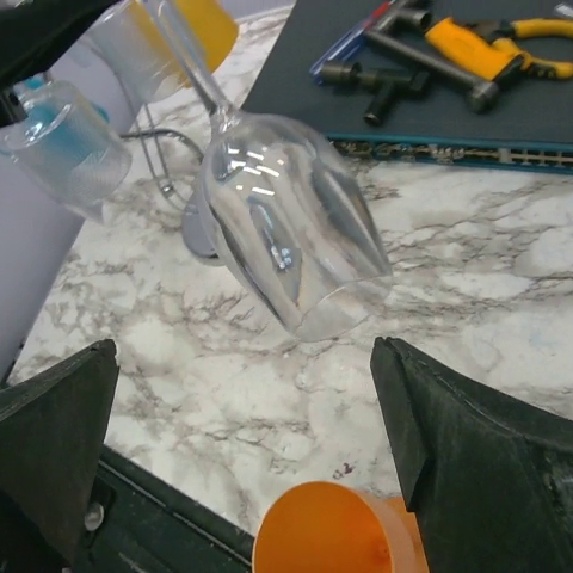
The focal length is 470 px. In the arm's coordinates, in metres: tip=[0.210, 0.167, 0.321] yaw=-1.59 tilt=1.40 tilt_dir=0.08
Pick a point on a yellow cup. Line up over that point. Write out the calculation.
Yellow cup: pixel (325, 528)
Where the gripper would land: (448, 467)
Gap right in the image ≈ -0.058 m
Gap up in the image ≈ -0.046 m
Image right, in the arm's axes = (cos(yaw), sin(yaw)) = (cos(-1.59), sin(-1.59)) = (-0.019, -1.000)
Image up, in the arm's axes = (-sin(yaw), cos(yaw)) = (1.000, -0.019)
Move = gap right * image right + gap up * image up = -0.058 * (-0.019, -1.000) + (-0.046) * (1.000, -0.019) = (-0.045, 0.059) m
Target = tip + move = (0.210, 0.167) + (-0.045, 0.059) = (0.165, 0.226) m
Distance to move = sqrt((-0.045)^2 + 0.059^2) = 0.074 m
Already lined up (within 0.02 m)? 0.074 >= 0.02, so no
